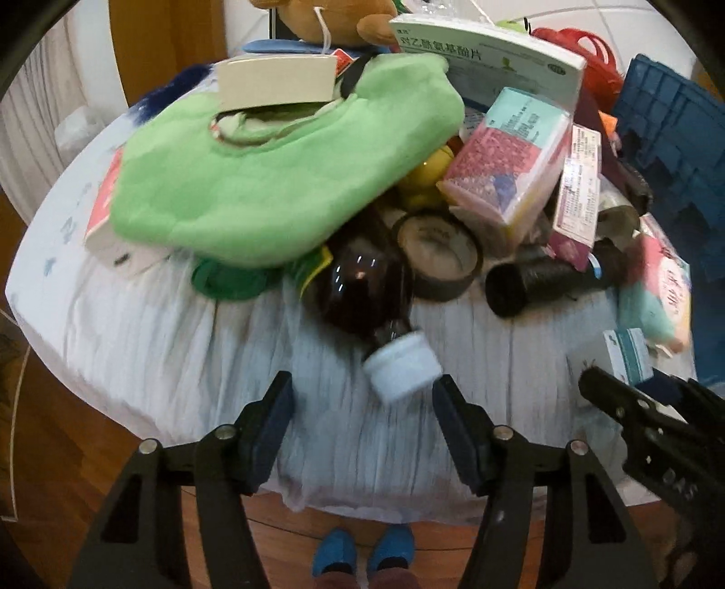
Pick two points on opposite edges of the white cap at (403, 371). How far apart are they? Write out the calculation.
True size ≈ 2.1 cm
Edges: (389, 342), (414, 392)
Size in pixels = √((414 - 389)² + (392 - 342)²) = 56 px
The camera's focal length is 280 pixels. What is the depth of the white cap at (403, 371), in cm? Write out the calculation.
Depth = focal length × true size / size in pixels = 280 × 2.1 / 56 = 10.5 cm
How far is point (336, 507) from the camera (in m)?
0.101
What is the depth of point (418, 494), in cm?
9.8
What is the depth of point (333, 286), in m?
0.101
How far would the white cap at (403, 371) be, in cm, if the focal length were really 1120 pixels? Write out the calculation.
Depth = focal length × true size / size in pixels = 1120 × 2.1 / 56 = 42.0 cm
